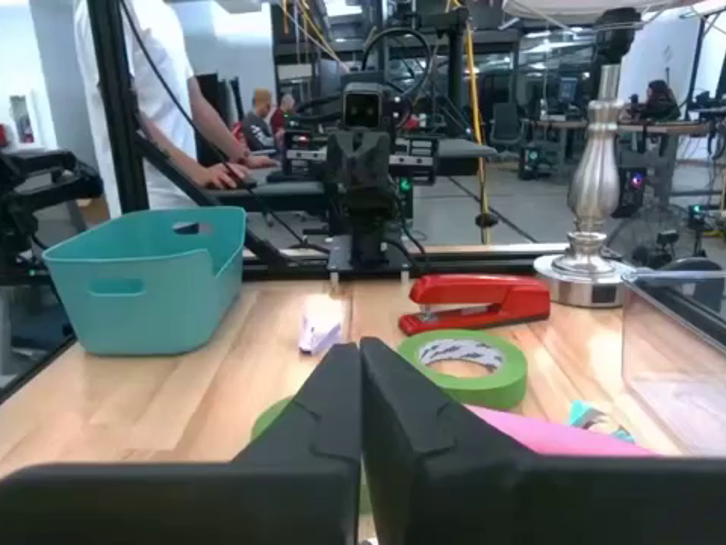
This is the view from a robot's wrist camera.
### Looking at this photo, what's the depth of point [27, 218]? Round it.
Somewhere near 76cm.

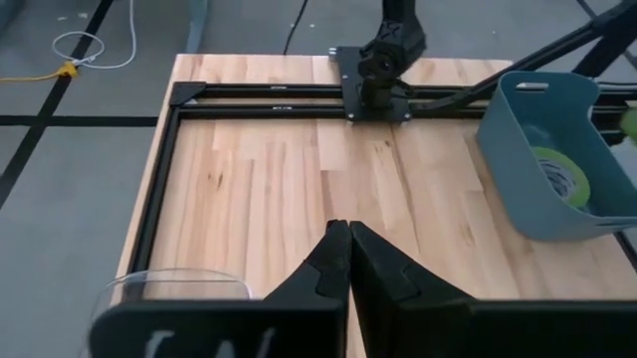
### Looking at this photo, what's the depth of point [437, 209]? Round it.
Somewhere near 52cm.

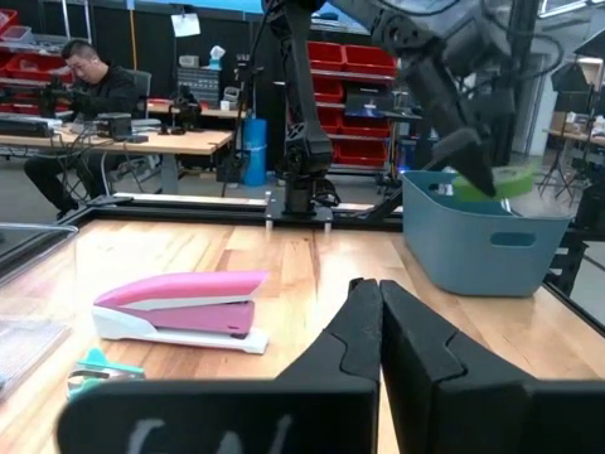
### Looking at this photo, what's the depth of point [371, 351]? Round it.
Somewhere near 7cm.

